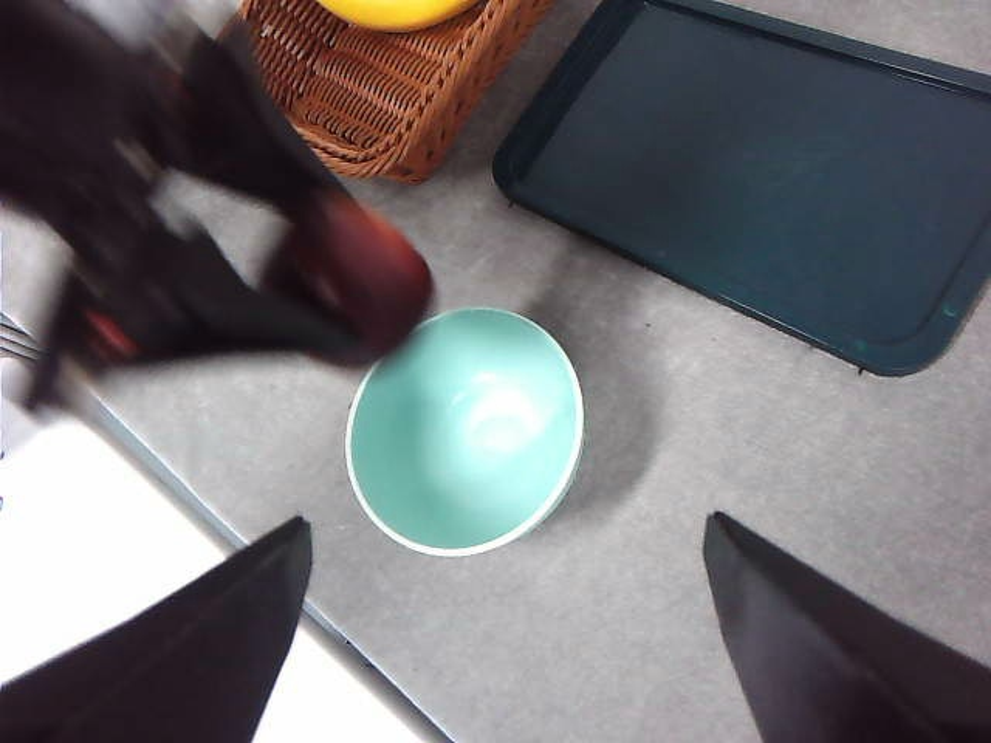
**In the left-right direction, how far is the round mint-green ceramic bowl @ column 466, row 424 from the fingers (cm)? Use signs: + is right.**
-2.3

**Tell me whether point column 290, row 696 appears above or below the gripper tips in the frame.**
below

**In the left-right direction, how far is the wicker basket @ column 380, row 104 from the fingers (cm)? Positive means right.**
-8.6

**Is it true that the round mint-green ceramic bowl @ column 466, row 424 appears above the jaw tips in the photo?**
yes

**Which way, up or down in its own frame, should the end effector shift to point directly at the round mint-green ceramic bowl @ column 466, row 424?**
down

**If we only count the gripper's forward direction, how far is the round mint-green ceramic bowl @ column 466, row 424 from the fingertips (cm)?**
24.6

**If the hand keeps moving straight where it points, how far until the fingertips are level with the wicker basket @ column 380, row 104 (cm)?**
40.4

